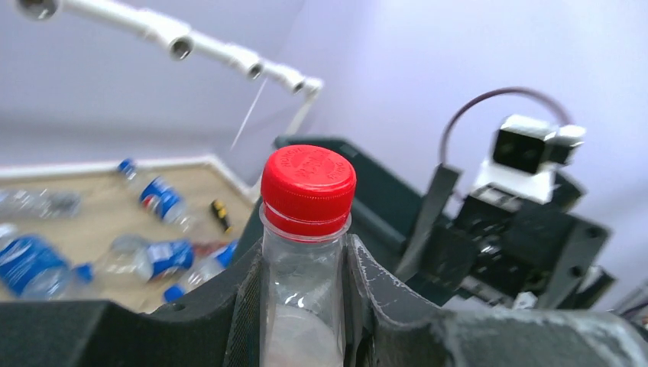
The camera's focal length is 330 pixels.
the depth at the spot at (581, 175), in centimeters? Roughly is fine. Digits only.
69
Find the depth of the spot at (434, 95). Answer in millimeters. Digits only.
798
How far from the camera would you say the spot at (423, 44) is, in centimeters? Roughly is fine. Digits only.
79
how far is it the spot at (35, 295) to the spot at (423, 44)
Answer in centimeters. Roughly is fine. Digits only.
86
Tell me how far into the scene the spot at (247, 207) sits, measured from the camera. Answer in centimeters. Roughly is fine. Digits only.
92
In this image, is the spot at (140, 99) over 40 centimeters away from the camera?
Yes
